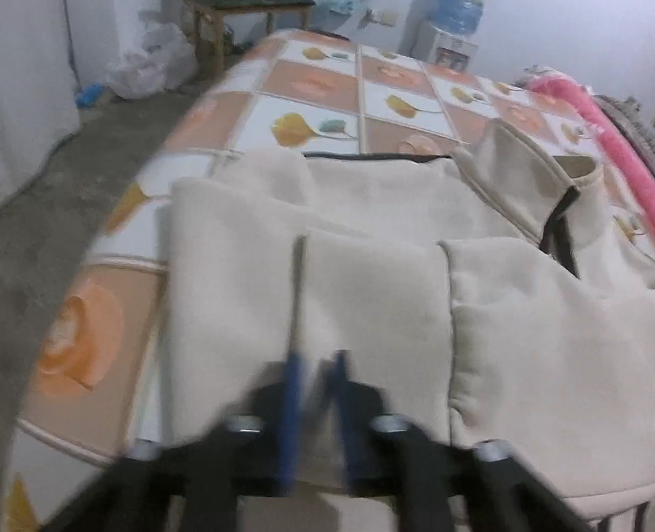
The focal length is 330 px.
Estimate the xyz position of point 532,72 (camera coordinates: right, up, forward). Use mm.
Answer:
(485, 461, 577)

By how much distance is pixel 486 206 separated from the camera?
20.8 cm

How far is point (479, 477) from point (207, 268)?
0.402 feet

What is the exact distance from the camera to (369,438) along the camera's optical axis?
7.6 centimetres

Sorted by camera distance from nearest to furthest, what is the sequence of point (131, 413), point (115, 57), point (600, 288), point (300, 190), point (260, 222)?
point (131, 413)
point (260, 222)
point (300, 190)
point (600, 288)
point (115, 57)

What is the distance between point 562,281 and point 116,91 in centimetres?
154.2

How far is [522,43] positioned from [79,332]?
7.209 ft

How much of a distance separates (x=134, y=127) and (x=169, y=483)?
1.27m

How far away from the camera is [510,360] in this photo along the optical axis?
11.9 centimetres

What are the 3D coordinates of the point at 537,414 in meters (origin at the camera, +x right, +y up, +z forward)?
(0.093, -0.064, 0.114)

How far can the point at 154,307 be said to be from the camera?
0.14m

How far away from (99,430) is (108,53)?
5.366 feet

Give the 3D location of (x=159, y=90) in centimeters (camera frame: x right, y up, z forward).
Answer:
(-69.5, 74.6, 112.7)

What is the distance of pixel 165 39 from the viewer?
3.793 ft

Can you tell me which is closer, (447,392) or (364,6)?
(447,392)

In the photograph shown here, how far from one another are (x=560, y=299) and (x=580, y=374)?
0.04m

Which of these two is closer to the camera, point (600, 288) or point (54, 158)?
point (600, 288)

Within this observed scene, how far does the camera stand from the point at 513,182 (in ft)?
0.67

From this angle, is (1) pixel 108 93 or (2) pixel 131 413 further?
(1) pixel 108 93

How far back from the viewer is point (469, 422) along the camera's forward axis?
0.11 meters

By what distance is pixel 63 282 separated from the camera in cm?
62.7

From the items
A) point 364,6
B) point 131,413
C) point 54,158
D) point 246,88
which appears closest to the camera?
point 131,413

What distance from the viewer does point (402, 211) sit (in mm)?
197
